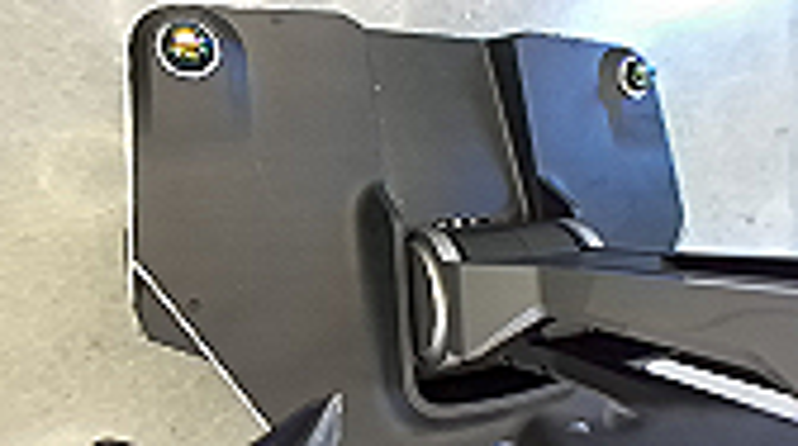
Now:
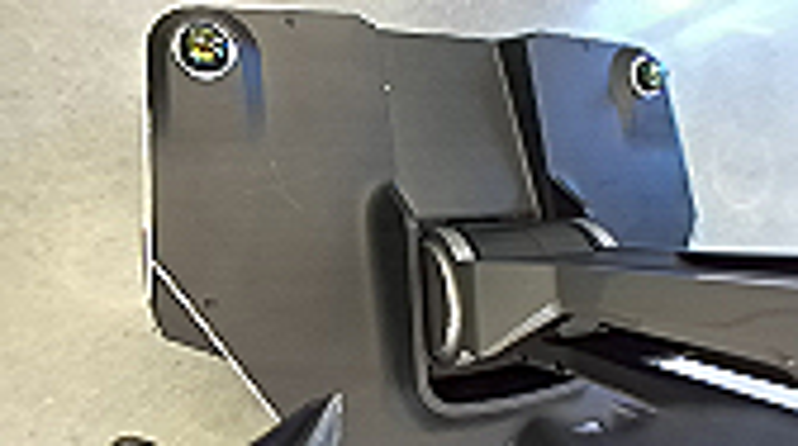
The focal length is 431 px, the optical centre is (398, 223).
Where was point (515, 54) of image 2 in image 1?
[504, 54]
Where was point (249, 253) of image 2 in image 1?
[234, 255]
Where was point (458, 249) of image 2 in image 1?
[444, 249]
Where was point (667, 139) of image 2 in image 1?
[656, 140]
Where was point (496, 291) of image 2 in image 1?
[482, 293]
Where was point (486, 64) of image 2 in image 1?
[477, 64]
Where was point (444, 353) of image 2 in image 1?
[429, 354]
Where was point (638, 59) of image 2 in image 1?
[627, 59]
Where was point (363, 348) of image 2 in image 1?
[350, 350]
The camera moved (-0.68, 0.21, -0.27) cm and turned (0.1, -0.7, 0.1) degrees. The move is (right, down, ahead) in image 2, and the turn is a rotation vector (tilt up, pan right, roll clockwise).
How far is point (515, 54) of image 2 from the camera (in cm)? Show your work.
Match in image 1: (504, 54)
Lens distortion: small
With the camera's turn undone = (504, 54) rotated by (-0.1, 0.7, -0.1) degrees = (509, 54)
Disparity in x = 509 − 515 = -6 px, too small to triangulate
Estimated depth ≈ 54.5 cm
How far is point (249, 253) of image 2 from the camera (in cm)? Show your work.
Match in image 1: (234, 255)
Lens distortion: small
With the camera's turn undone = (234, 255) rotated by (-0.1, 0.7, -0.1) degrees = (240, 256)
Disparity in x = 240 − 249 = -9 px, too small to triangulate
Estimated depth ≈ 39.6 cm
